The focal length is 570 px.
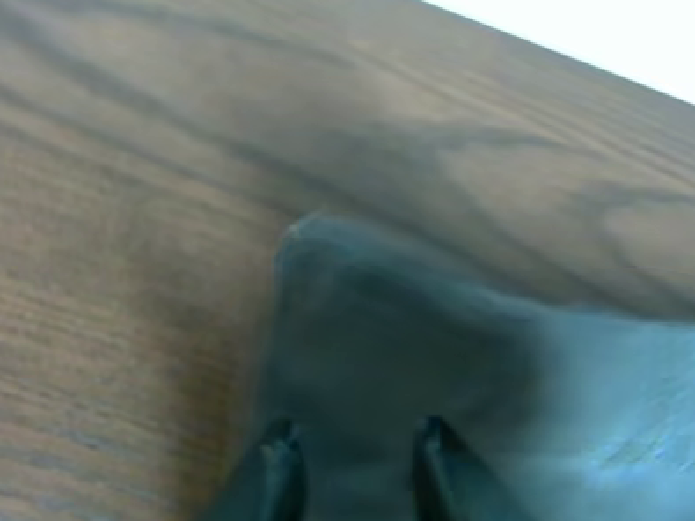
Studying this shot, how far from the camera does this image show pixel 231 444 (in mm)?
193

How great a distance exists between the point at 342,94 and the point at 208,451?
0.165 m

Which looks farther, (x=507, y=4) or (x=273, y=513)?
(x=507, y=4)

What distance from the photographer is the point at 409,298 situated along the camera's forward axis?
0.228 m

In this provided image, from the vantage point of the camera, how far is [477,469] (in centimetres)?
7.3

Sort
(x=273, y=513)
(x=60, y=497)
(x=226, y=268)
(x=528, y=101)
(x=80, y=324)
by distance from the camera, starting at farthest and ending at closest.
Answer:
(x=528, y=101)
(x=226, y=268)
(x=80, y=324)
(x=60, y=497)
(x=273, y=513)

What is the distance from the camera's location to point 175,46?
25.4 cm

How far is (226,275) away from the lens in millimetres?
216

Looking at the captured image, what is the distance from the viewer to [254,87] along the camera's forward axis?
25.5cm

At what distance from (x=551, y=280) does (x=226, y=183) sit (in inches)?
5.74

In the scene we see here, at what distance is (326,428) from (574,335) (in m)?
0.113

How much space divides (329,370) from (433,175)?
10.3cm

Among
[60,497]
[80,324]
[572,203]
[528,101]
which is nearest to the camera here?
[60,497]

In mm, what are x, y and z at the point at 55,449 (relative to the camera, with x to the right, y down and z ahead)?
(-91, 59, 180)

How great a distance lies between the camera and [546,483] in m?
0.214

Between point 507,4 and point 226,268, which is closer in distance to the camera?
point 226,268

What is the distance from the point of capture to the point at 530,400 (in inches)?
8.81

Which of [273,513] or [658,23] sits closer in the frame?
[273,513]

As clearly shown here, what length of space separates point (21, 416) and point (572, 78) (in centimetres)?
29.8

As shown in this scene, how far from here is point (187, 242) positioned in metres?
0.218

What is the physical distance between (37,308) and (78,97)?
0.090 m

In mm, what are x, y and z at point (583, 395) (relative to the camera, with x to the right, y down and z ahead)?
(95, 54, 229)

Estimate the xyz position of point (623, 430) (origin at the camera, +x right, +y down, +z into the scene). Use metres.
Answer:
(0.111, 0.068, 0.228)
